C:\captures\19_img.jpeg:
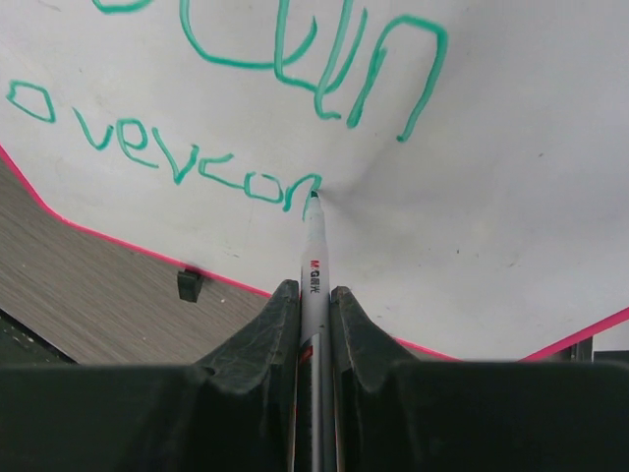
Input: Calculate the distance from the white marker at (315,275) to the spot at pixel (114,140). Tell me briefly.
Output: roughly 13.1 cm
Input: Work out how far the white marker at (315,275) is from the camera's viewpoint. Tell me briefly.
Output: 14.5 cm, roughly.
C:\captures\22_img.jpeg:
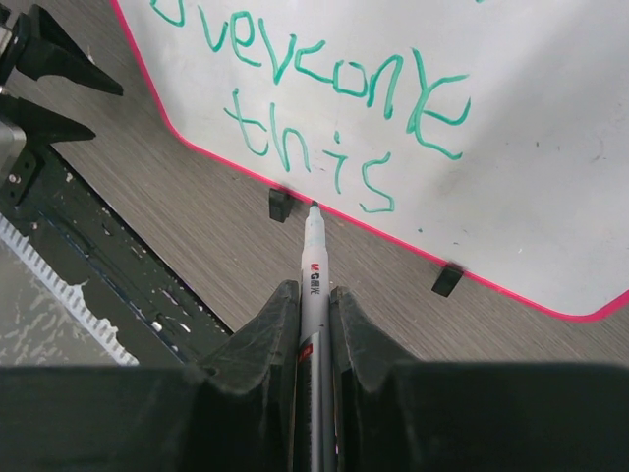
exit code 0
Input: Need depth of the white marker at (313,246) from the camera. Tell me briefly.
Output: That's 16.1 cm.
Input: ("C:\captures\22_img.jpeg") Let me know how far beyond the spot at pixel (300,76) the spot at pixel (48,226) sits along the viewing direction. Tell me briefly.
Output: Roughly 22.8 cm.
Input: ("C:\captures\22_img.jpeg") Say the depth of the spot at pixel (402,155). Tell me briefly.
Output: Around 23.8 cm.
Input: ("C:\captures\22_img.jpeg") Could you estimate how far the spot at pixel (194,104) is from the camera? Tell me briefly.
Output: Its depth is about 31.0 cm.
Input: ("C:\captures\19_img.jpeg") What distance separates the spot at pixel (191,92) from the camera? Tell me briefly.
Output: That's 16.4 cm.
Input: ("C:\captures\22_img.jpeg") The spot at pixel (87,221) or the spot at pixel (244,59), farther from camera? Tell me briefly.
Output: The spot at pixel (87,221) is deeper.
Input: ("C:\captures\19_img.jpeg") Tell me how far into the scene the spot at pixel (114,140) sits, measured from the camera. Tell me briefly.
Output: Approximately 20.9 cm.
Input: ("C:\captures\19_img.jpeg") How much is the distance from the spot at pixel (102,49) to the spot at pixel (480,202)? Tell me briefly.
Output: ~15.4 cm
